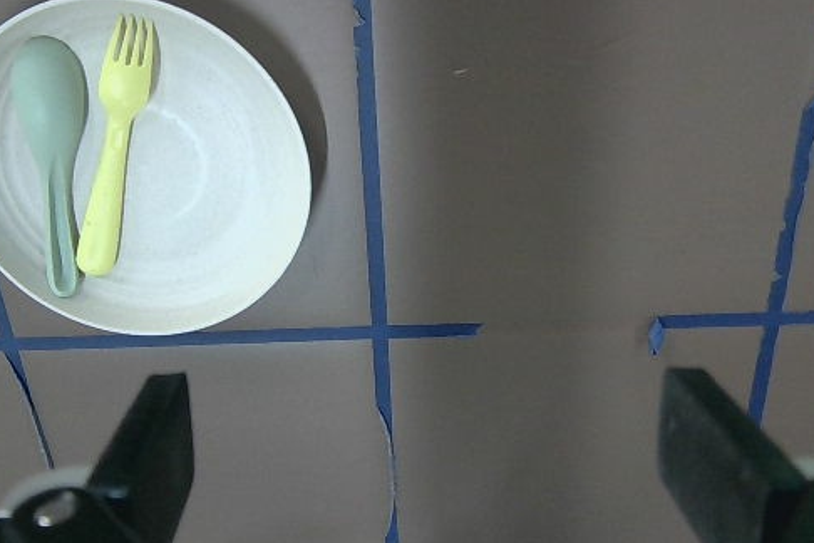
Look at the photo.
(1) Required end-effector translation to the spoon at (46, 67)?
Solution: Left 0.19 meters, then up 0.05 meters, then forward 0.27 meters
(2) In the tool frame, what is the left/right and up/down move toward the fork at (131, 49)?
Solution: Left 0.14 meters, then up 0.06 meters
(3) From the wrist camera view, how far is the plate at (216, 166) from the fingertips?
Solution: About 0.31 meters
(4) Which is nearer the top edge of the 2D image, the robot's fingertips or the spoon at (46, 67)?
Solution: The spoon at (46, 67)
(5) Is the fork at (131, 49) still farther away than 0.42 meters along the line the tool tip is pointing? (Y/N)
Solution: N
